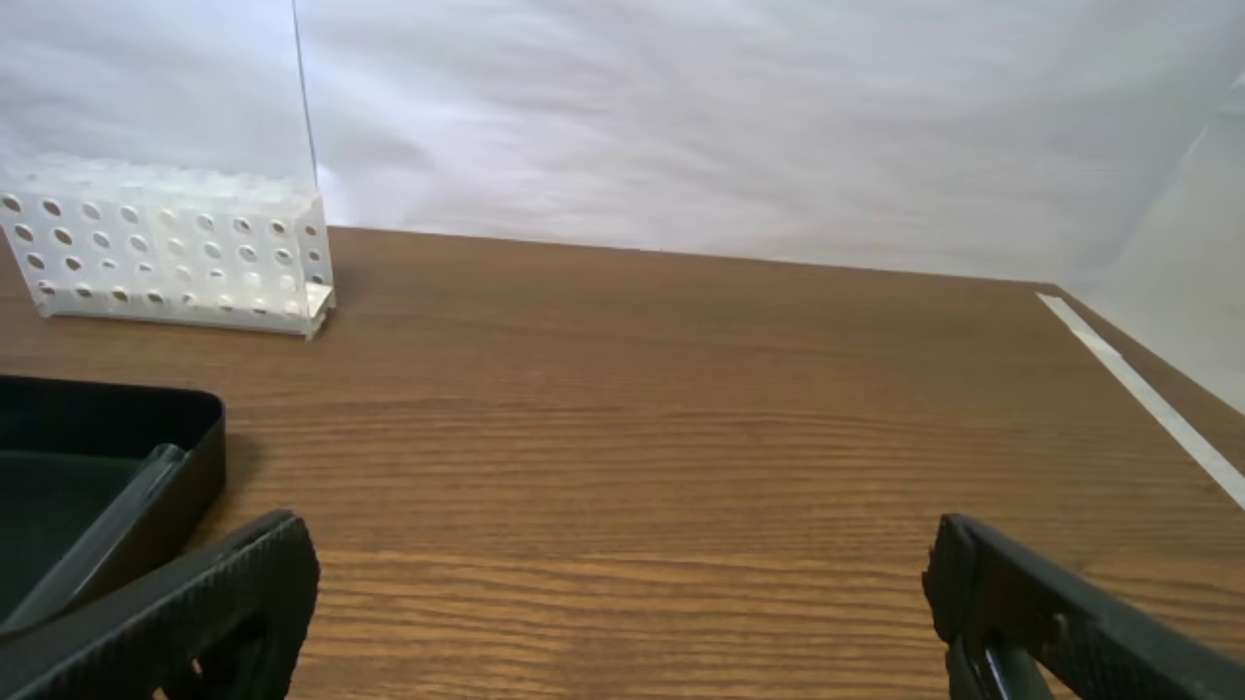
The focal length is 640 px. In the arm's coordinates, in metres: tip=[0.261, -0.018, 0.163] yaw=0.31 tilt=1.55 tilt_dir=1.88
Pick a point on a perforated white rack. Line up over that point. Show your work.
Perforated white rack: pixel (148, 242)
Going straight down, the gripper lands: below the picture
Gap right in the picture ~ -0.301 m
Gap up in the picture ~ 0.314 m
Picture right, in the arm's axes = (cos(yaw), sin(yaw)) = (cos(0.31), sin(0.31)) = (0.952, 0.305)
Picture up, in the arm's axes = (-sin(yaw), cos(yaw)) = (-0.305, 0.952)
Move = gap right * picture right + gap up * picture up = -0.301 * (0.952, 0.305) + 0.314 * (-0.305, 0.952) = (-0.382, 0.207) m
New position = tip + move = (0.261, -0.018) + (-0.382, 0.207) = (-0.121, 0.189) m
Distance to move = sqrt((-0.382)**2 + 0.207**2) = 0.434 m
Lined up to begin with (within 0.02 m)? 0.434 >= 0.02, so no
